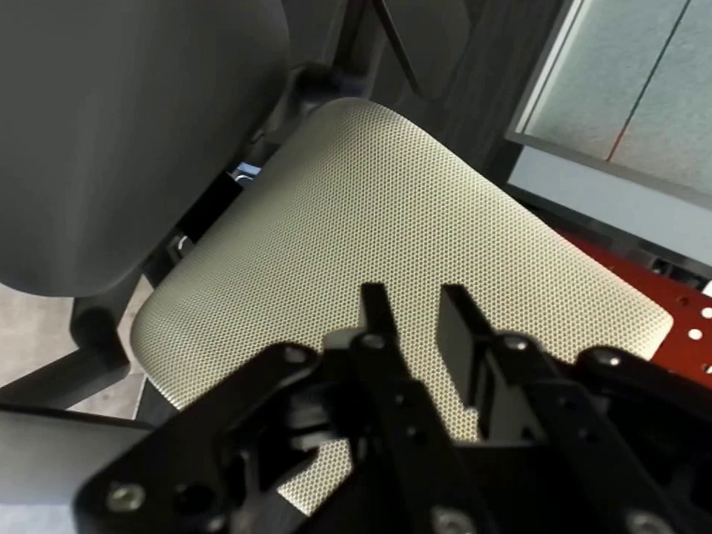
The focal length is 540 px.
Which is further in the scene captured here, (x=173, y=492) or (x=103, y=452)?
(x=103, y=452)

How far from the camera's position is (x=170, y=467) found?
8.5cm

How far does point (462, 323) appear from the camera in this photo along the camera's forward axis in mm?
148

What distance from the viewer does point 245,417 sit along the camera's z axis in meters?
0.10

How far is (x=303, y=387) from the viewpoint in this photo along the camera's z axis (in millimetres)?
114

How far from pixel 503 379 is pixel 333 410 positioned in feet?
0.12

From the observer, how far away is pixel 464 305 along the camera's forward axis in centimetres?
15.7

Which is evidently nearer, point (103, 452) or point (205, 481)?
point (205, 481)

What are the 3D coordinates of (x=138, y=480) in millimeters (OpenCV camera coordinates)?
(-34, 33, 83)

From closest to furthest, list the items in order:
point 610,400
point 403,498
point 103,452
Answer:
point 403,498 < point 610,400 < point 103,452

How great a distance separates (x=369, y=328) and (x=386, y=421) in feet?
0.16

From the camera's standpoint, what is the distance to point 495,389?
127 millimetres

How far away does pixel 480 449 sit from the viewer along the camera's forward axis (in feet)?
0.32

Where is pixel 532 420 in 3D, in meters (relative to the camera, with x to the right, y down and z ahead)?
(0.031, 0.027, 0.099)

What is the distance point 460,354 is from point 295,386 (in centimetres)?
5.8

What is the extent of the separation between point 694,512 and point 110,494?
0.09 metres

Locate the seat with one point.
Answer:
(21,133)

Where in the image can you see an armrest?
(13, 448)

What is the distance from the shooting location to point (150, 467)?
8.6 cm
